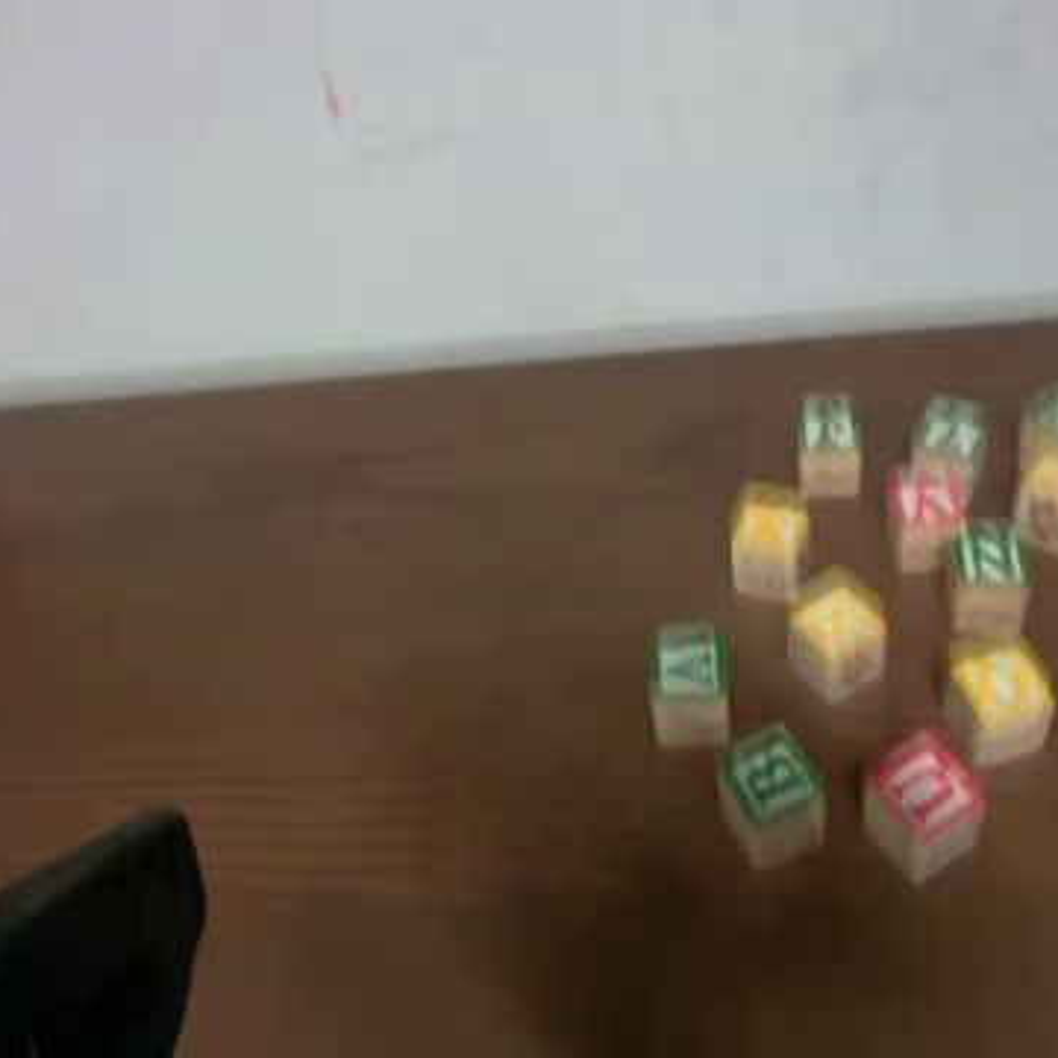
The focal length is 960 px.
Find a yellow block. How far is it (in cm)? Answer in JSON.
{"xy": [1000, 674], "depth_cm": 36.5}
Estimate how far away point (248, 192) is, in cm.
53.8
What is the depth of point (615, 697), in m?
0.411
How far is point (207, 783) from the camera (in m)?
0.401
